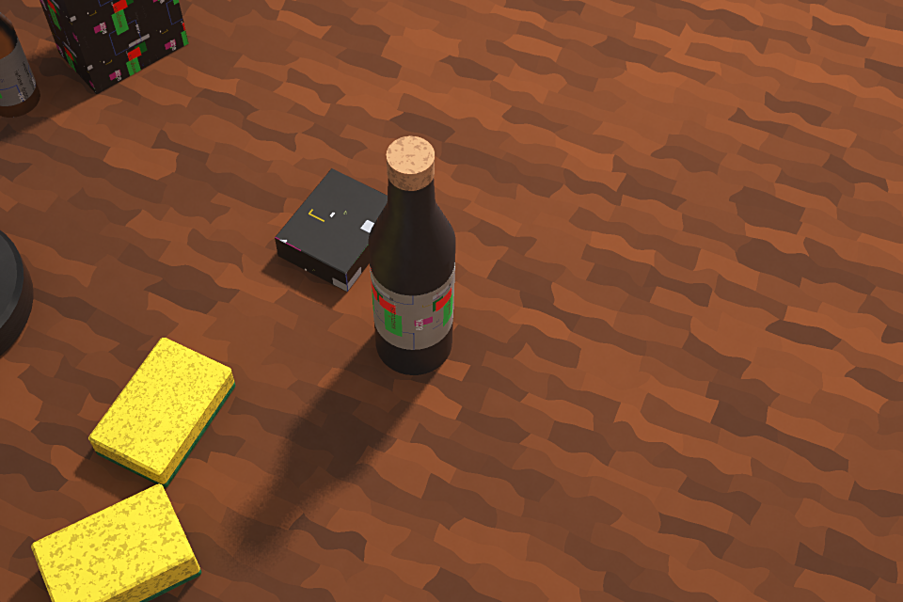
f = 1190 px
Along the camera's viewing axis, how much farther is the box at (332, 229) than the bottle at (412, 264)? -> around 16.0 centimeters
Is point (516, 74) or point (7, 596) the nearer one? -> point (7, 596)
What's the range from the camera to the sponge at (163, 412)? -> around 86.6 centimeters
So how far away from us is point (107, 9) in this picture? -> around 100.2 centimeters
What's the depth of point (639, 517) in this frame? -> around 85.8 centimeters
